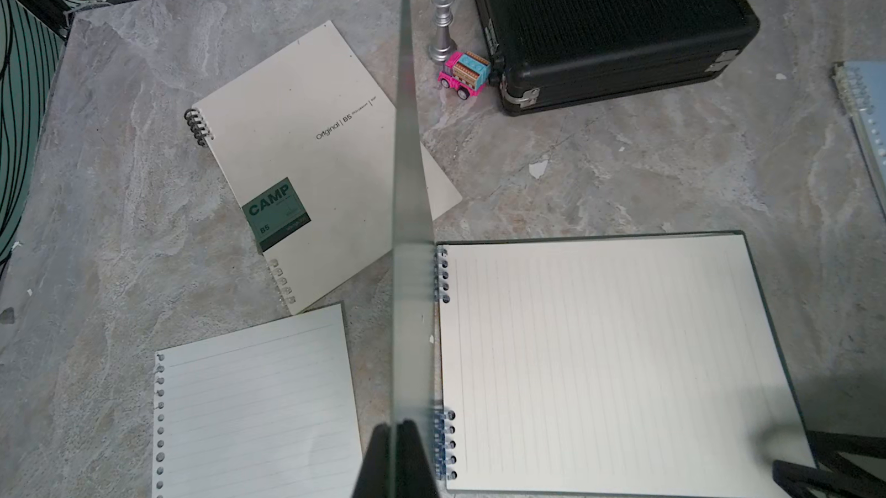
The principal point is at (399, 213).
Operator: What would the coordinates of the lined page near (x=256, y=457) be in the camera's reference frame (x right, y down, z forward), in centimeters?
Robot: [-11.3, 17.8, 30.3]
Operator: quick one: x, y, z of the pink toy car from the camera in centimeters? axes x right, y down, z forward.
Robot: [7.0, -13.9, 36.4]
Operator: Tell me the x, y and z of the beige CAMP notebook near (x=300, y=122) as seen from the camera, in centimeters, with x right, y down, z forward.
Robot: [-10.2, -10.3, 40.1]
